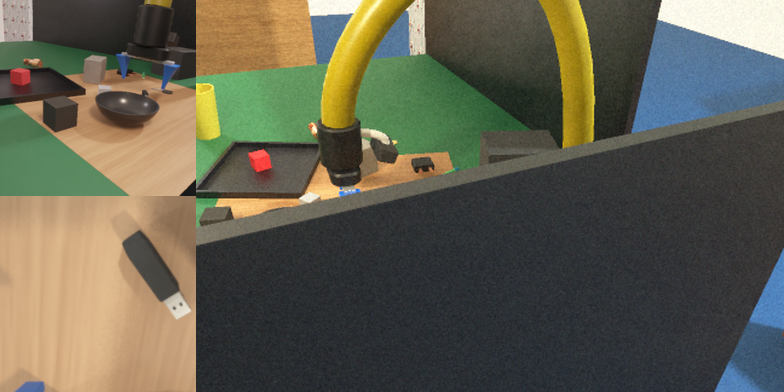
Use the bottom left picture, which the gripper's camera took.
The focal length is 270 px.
the plug at column 155, row 272 observed depth = 0.11 m
viewer distance to the surface at column 82, row 383 = 0.16 m
more remote of the surface at column 127, row 214 and the surface at column 90, row 323 = the surface at column 90, row 323
